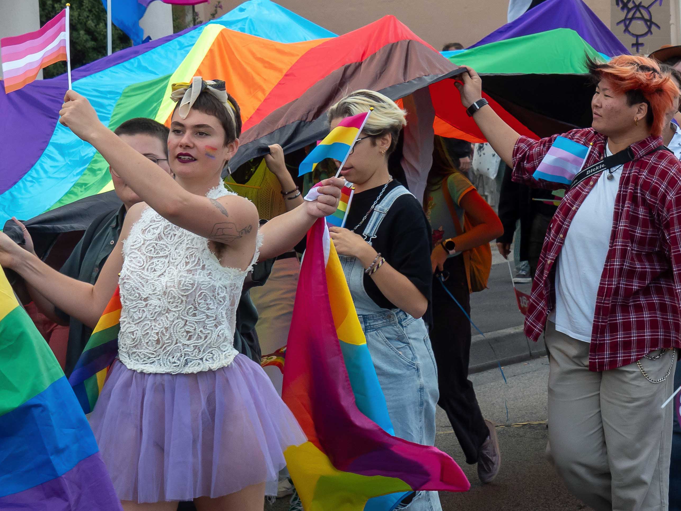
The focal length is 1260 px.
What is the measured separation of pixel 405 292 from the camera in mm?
4588

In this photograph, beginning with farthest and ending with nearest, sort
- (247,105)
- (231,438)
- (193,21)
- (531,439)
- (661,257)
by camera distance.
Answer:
(193,21), (531,439), (247,105), (661,257), (231,438)

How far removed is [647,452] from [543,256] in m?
0.86

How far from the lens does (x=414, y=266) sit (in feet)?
15.3

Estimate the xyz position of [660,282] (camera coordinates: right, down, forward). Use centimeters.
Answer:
(122, 10, 478)

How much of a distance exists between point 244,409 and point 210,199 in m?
0.62

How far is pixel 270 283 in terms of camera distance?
553 cm

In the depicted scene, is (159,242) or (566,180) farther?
(566,180)

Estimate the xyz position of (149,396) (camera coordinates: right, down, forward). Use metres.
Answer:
(-0.54, 0.40, 3.60)

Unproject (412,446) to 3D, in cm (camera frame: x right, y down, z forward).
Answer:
(24, 64, 422)

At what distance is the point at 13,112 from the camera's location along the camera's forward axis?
6.62 meters

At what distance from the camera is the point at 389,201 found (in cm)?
474

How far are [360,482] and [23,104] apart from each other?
3.34 m

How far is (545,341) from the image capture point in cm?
496

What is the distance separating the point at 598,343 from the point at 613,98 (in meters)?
0.94

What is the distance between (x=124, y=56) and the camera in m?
6.92

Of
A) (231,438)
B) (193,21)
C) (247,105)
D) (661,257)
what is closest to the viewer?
(231,438)

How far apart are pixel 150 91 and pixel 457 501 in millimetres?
2622

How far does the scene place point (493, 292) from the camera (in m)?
13.1

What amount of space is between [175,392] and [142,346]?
0.17m

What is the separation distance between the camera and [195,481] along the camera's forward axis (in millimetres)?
3537

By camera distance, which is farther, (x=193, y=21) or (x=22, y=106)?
(x=193, y=21)

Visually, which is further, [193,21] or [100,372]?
[193,21]
